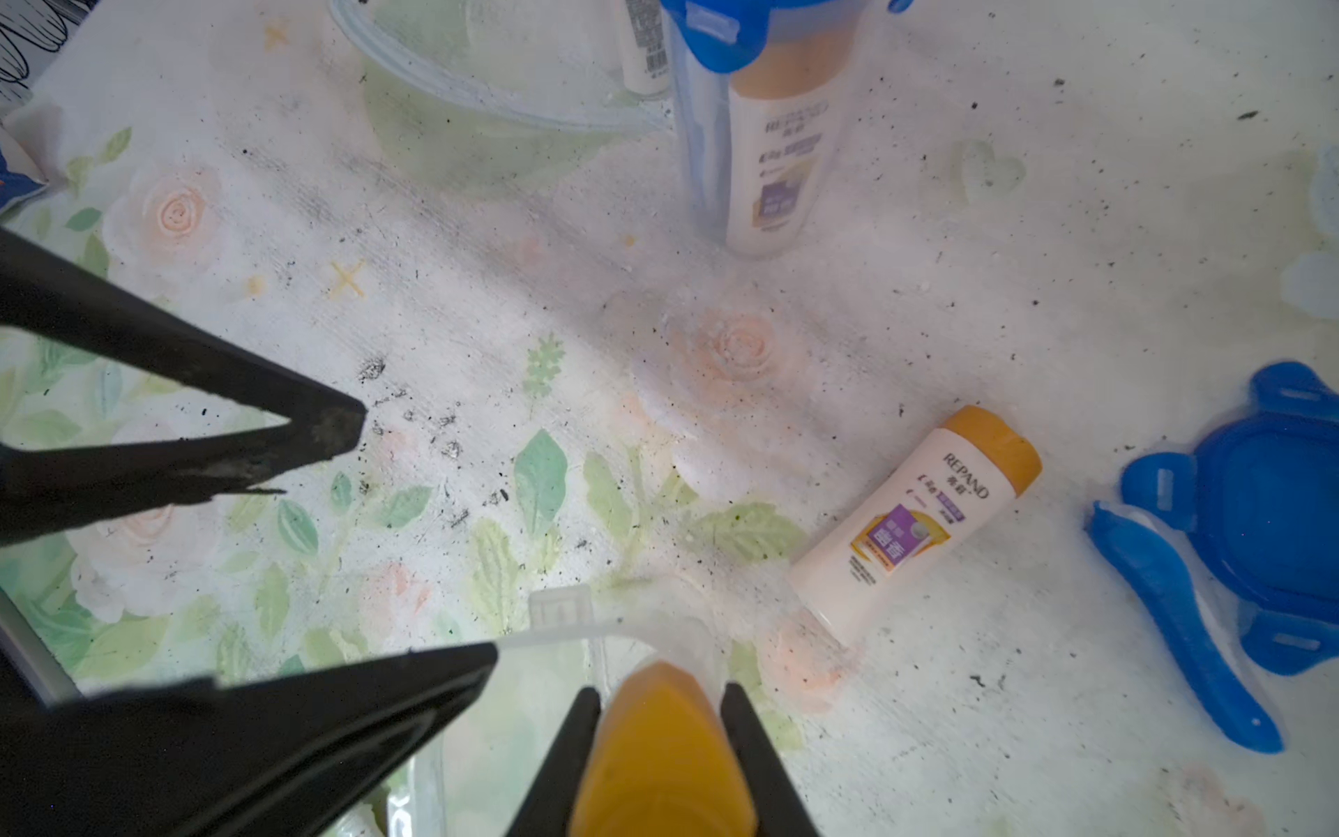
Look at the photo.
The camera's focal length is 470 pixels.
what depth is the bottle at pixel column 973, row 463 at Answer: 210mm
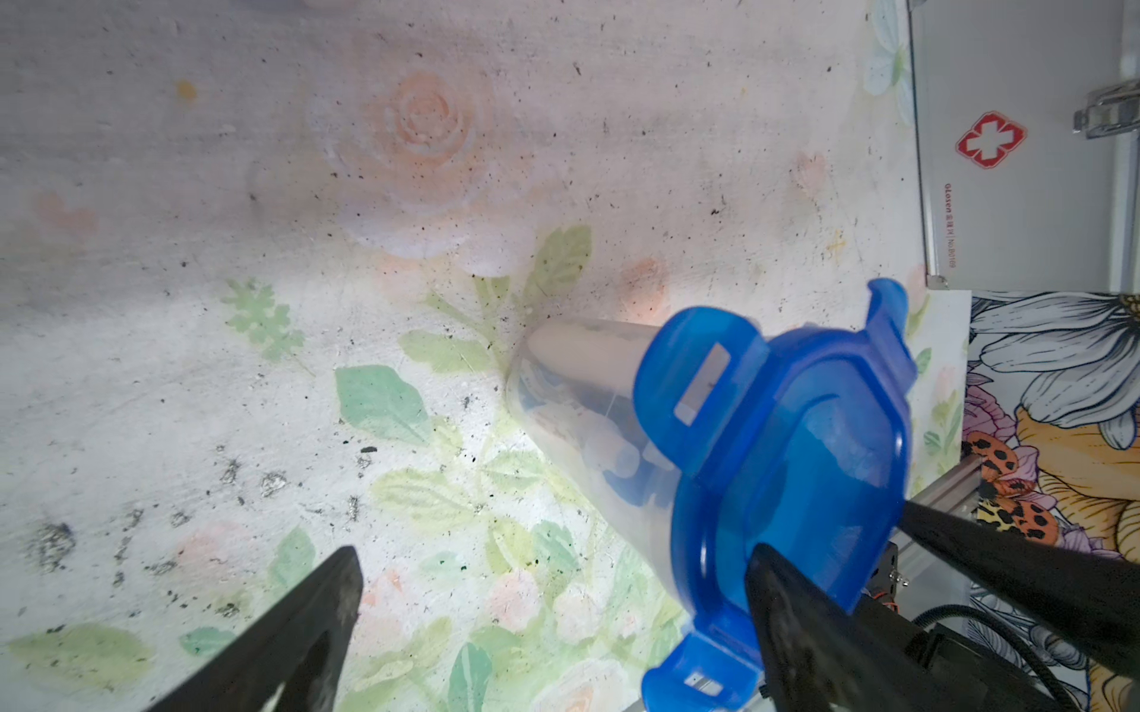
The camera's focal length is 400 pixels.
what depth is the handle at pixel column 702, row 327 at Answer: 87mm
